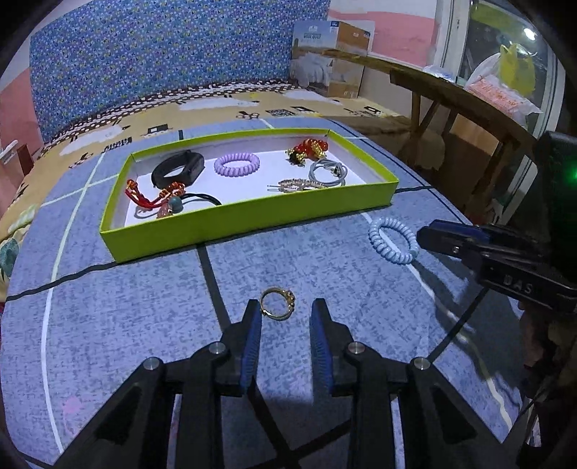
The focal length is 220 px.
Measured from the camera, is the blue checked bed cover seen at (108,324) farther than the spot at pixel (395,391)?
yep
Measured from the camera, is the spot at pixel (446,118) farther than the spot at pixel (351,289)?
yep
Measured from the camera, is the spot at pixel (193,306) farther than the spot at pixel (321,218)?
nope
